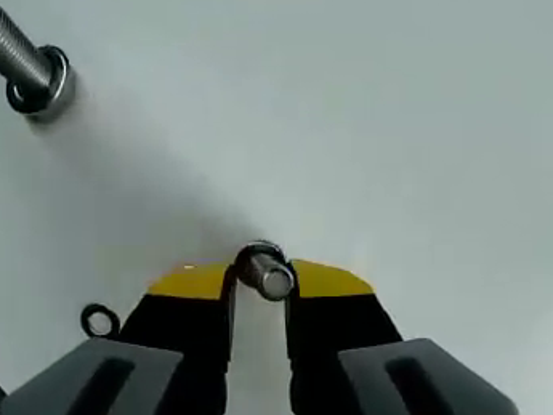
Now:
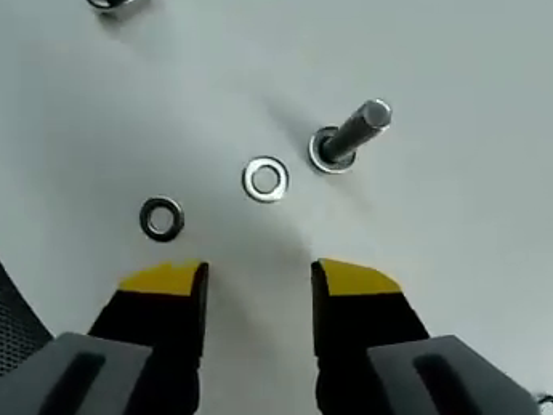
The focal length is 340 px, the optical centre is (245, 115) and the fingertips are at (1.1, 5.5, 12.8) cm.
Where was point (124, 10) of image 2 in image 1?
[49, 109]
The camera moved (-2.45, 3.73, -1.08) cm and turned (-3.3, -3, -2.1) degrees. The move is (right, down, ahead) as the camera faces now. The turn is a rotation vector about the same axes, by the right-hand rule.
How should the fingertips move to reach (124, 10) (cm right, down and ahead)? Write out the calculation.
Same point in image 1: (49, 109)
Lens distortion: too large to triangulate
Depth by eye ≈ 15.3 cm
Right of the camera ≈ -5.9 cm
Down from the camera ≈ -5.1 cm
From the fingertips = (right, down, depth) - fingertips = (-5.9, -5.1, 15.3) - (1.1, 5.5, 12.8) = (-7.0, -10.6, 2.5) cm
Would closing now pinch that exact spot? no
